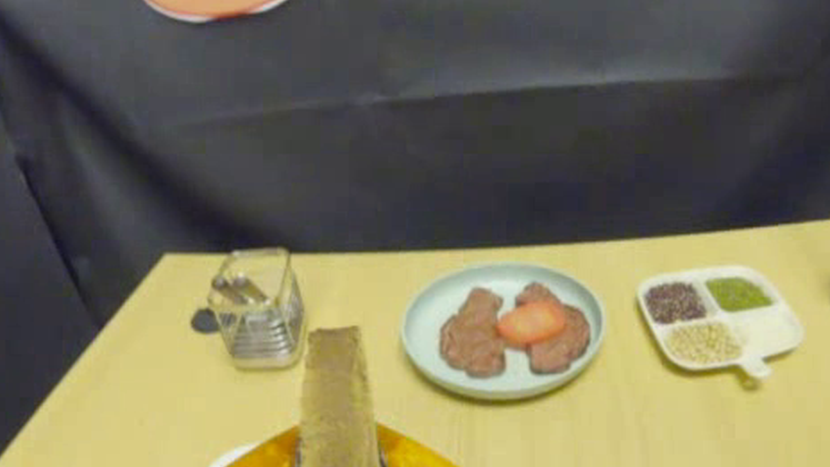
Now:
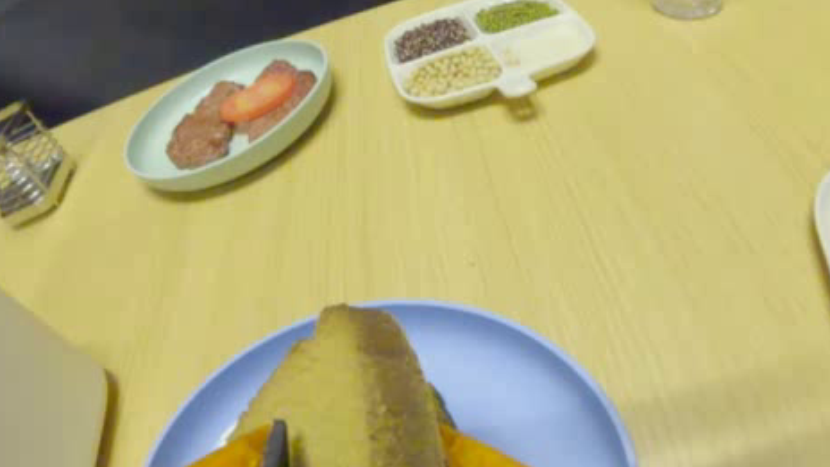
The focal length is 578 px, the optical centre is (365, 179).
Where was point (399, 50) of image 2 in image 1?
[652, 308]
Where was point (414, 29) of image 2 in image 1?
[659, 287]
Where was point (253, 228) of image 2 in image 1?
[547, 451]
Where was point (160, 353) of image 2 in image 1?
out of view
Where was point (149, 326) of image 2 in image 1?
out of view
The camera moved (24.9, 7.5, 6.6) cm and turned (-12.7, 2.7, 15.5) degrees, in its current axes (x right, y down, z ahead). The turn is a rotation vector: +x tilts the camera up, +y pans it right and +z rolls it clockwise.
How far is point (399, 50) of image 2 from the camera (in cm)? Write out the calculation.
In image 1: (652, 308)
Lens distortion: too large to triangulate
Depth ≈ 48.3 cm
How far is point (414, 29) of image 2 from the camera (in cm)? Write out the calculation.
In image 1: (659, 287)
Lens distortion: too large to triangulate
Depth ≈ 50.7 cm
